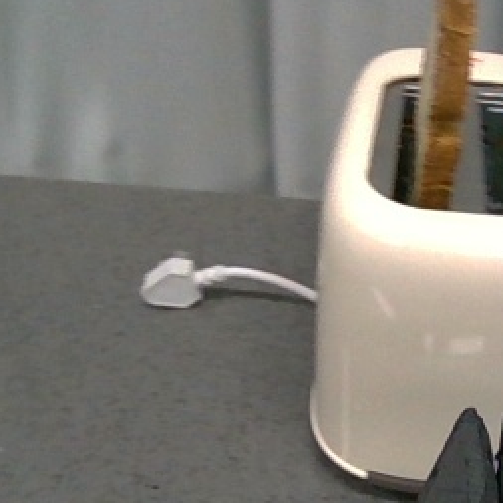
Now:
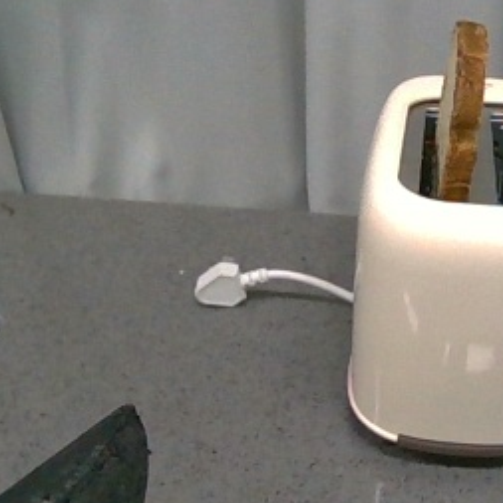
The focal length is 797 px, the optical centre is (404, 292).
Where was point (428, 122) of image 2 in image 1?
[406, 103]
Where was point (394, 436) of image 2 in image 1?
[363, 473]
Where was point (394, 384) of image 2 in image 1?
[362, 416]
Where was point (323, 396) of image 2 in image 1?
[284, 418]
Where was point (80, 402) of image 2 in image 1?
[3, 425]
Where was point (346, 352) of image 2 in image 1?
[312, 364]
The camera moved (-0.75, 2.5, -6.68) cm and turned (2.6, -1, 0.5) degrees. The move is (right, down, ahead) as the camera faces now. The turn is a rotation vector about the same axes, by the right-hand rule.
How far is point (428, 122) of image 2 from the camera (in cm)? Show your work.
In image 1: (406, 103)
Lens distortion: small
With the camera's turn undone = (406, 103) rotated by (-2.6, 1, -0.5) degrees = (418, 141)
Parallax in y = 141 - 122 = 19 px
Pixels from centre = 141 - 292 = -151 px
Depth = (focal length * move down - pixels from centre * move ahead) / parallax = (797 * 2.5 - (-151) * (-6.68)) / 19 = (1992.5 - 1008.68) / 19 = 983.82 / 19 = 51.8 cm
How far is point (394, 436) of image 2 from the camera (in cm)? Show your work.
In image 1: (363, 473)
Lens distortion: small
With the camera's turn undone = (363, 473) rotated by (-2.6, 1, -0.5) degrees = (378, 512)
Parallax in y = 512 - 436 = 76 px
Pixels from centre = 512 - 292 = 220 px
Depth = (focal length * move down - pixels from centre * move ahead) / parallax = (797 * 2.5 - 220 * (-6.68)) / 76 = (1992.5 - (-1469.6)) / 76 = 3462.1 / 76 = 45.6 cm
